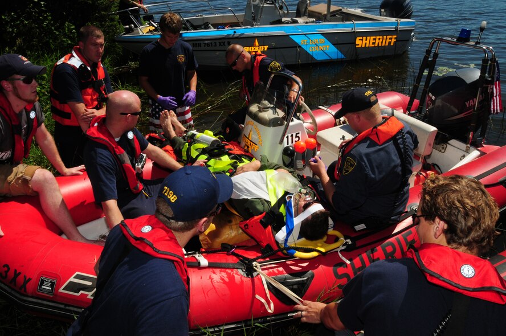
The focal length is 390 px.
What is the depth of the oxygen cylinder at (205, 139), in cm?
342.8
